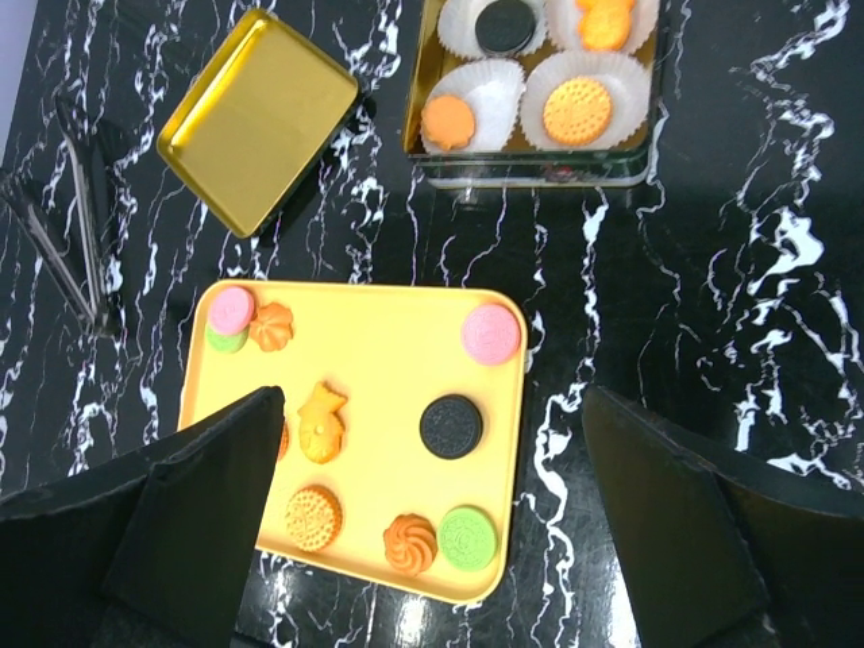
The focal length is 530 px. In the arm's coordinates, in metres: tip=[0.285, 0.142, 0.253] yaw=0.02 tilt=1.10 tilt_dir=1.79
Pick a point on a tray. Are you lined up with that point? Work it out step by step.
Tray: pixel (378, 365)
Spot straight below the gripper: (563, 418)
Gap right in the picture ≈ -0.141 m
Gap up in the picture ≈ 0.045 m
Picture right, in the arm's axes = (cos(yaw), sin(yaw)) = (cos(0.02), sin(0.02)) = (1.000, 0.020)
Picture up, in the arm's axes = (-sin(yaw), cos(yaw)) = (-0.020, 1.000)
Move = gap right × picture right + gap up × picture up = -0.141 × (1.000, 0.020) + 0.045 × (-0.020, 1.000) = (-0.142, 0.042) m
New position = tip + move = (0.285, 0.142) + (-0.142, 0.042) = (0.143, 0.184) m
Length of the move = √((-0.142)² + 0.042²) = 0.148 m
Lined up (within 0.02 m)? 0.148 ≥ 0.02, so no
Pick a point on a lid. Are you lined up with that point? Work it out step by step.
Lid: pixel (257, 122)
Spot straight below the gripper: (563, 418)
Gap right in the picture ≈ -0.269 m
Gap up in the picture ≈ 0.283 m
Picture right, in the arm's axes = (cos(yaw), sin(yaw)) = (cos(0.02), sin(0.02)) = (1.000, 0.020)
Picture up, in the arm's axes = (-sin(yaw), cos(yaw)) = (-0.020, 1.000)
Move = gap right × picture right + gap up × picture up = -0.269 × (1.000, 0.020) + 0.283 × (-0.020, 1.000) = (-0.275, 0.278) m
New position = tip + move = (0.285, 0.142) + (-0.275, 0.278) = (0.010, 0.420) m
Length of the move = √((-0.275)² + 0.278²) = 0.391 m
Lined up (within 0.02 m)? 0.391 ≥ 0.02, so no
